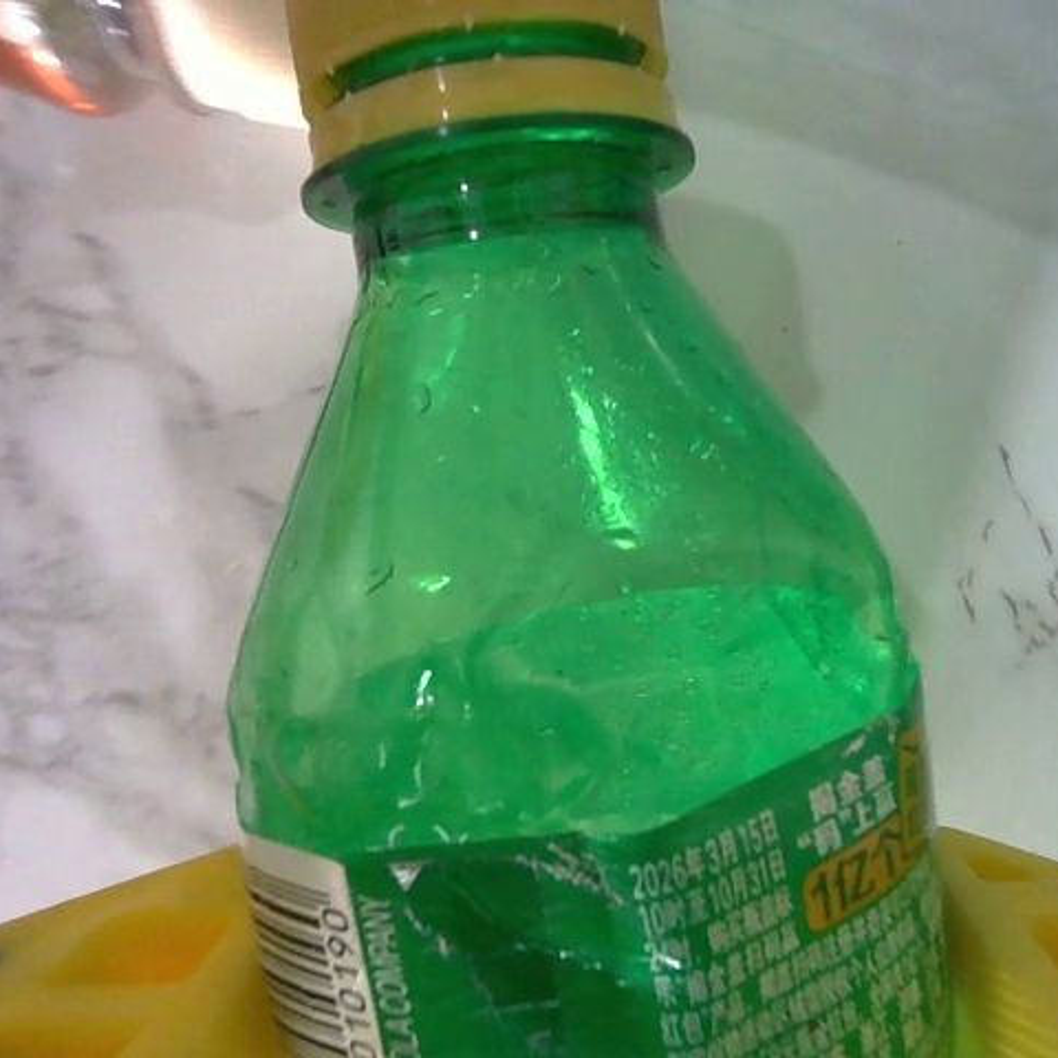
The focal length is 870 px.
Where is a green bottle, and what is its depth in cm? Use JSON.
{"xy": [587, 662], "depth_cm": 5.7}
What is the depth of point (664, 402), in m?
0.065
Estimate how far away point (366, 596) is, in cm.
6.1
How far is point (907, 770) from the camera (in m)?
0.063
